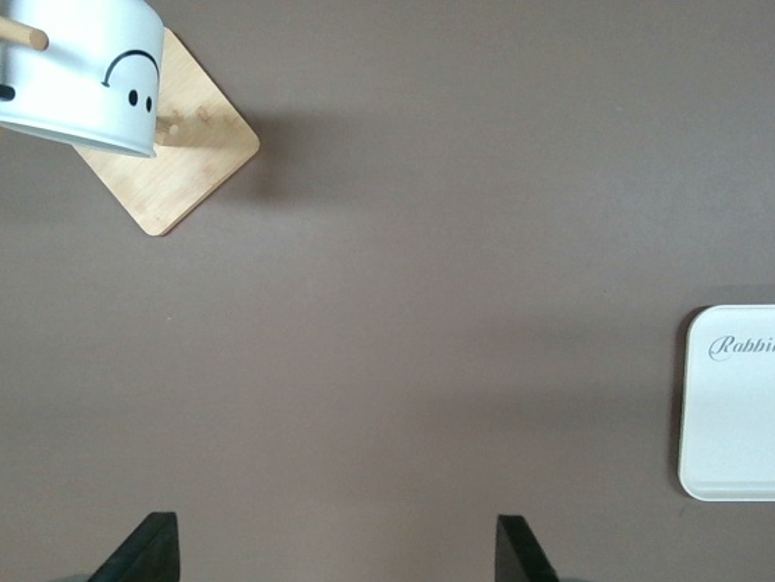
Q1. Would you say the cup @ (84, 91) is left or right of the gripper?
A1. Looks like left.

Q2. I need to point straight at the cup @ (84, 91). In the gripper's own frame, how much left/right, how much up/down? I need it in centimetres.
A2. It's 15 centimetres to the left and 19 centimetres up in the gripper's frame.

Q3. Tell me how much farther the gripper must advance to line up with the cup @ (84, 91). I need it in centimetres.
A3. Approximately 15 centimetres.

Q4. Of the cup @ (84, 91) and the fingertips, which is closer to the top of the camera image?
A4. The cup @ (84, 91) is closer to the top edge than the fingertips.

